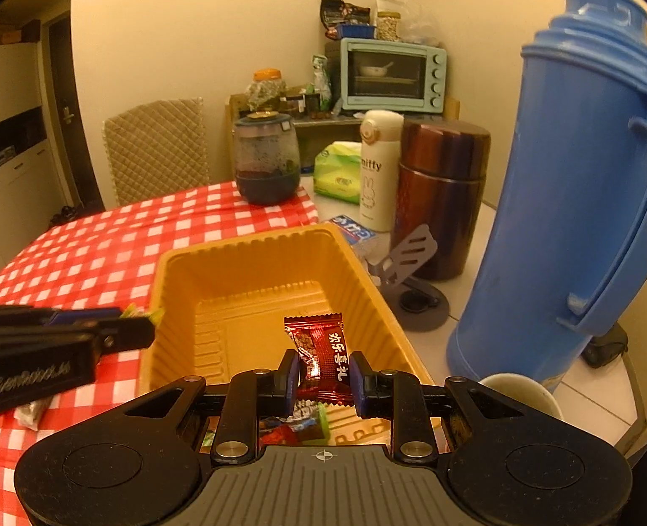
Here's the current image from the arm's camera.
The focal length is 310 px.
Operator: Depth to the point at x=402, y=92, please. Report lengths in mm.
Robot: 1112 mm
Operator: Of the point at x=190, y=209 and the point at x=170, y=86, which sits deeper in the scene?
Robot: the point at x=170, y=86
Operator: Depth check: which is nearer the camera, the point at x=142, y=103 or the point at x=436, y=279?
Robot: the point at x=436, y=279
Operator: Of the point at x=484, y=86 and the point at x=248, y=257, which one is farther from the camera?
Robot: the point at x=484, y=86
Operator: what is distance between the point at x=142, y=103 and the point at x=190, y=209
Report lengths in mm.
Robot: 987 mm
